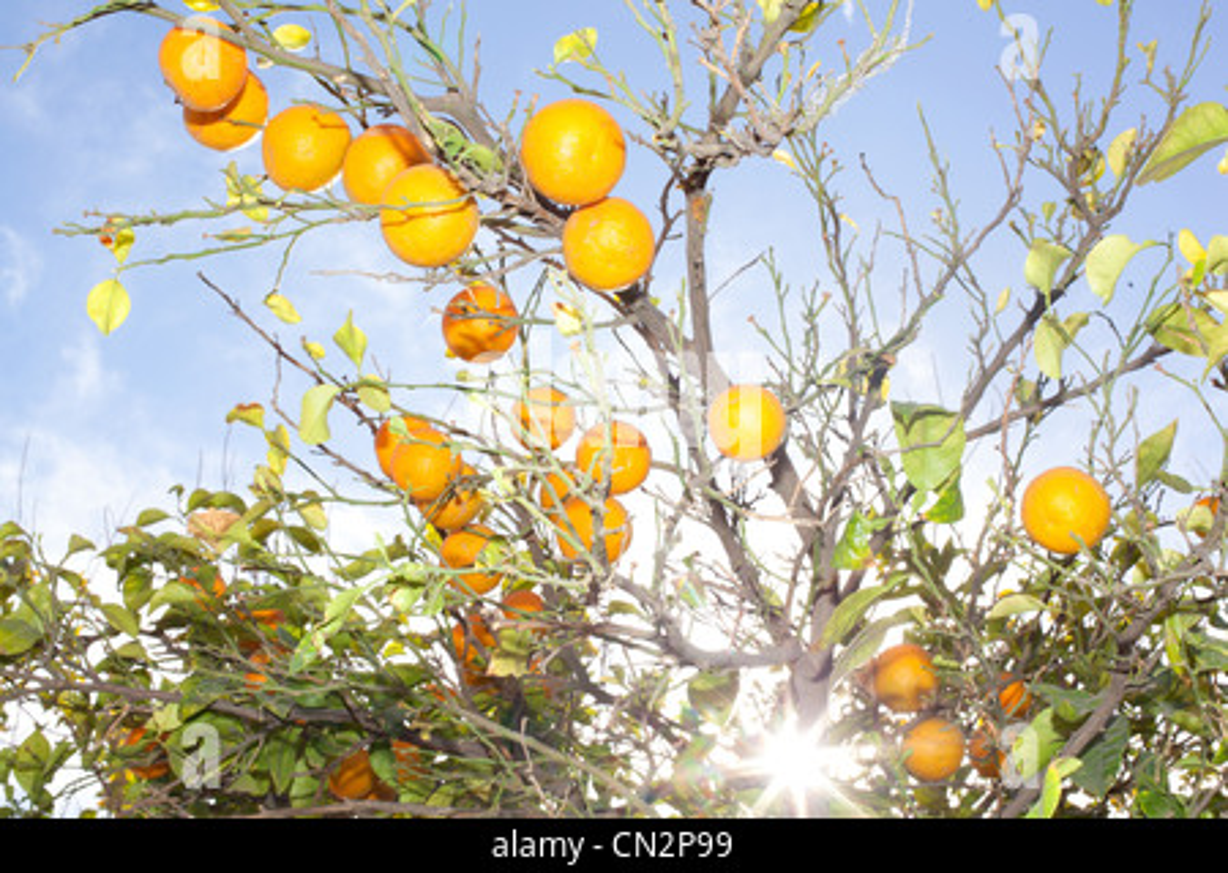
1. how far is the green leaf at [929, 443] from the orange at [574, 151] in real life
~34.7 centimeters
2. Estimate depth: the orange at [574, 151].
~106.1 centimeters
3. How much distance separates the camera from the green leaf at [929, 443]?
~113.5 centimeters
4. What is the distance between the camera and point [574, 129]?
~105.9 centimeters
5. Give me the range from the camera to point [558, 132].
~106.1 centimeters
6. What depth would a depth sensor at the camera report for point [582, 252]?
~106.6 centimeters
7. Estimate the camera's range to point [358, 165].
~111.1 centimeters
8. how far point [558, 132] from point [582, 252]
~8.7 centimeters
